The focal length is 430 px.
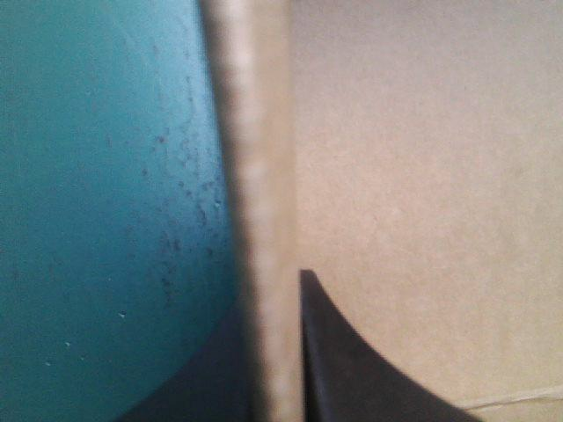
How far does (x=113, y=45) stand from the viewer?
0.250 meters

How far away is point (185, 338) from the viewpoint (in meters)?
0.235

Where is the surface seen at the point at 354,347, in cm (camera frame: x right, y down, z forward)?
(1.4, 2.9, 8.0)

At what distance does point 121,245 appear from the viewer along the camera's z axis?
238mm

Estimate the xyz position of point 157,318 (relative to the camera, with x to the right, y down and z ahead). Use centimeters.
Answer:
(-6.5, 7.0, 23.5)

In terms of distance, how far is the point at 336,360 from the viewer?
7.5 centimetres

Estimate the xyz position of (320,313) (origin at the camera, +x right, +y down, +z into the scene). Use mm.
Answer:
(9, 26, 92)

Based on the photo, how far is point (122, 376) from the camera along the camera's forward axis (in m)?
0.231

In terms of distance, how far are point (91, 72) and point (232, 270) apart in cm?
13.6

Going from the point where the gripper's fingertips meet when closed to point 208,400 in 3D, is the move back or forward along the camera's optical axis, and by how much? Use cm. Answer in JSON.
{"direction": "back", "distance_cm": 5.6}

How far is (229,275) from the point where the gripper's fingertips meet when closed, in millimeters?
126

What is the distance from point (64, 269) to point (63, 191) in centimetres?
4.2

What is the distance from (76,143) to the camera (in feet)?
0.793

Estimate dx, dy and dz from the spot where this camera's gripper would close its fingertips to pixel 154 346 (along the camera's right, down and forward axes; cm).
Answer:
(-6.7, 5.3, 11.3)

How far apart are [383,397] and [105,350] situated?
20.7 cm

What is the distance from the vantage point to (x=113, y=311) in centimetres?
23.4

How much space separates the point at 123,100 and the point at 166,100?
24 mm

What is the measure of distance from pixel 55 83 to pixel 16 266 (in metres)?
0.102

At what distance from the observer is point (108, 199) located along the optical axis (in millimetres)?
240

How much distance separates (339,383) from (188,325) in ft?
0.603

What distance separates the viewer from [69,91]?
244 mm

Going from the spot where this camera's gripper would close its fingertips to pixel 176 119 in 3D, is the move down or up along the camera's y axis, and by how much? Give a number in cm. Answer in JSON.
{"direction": "up", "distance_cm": 7.2}
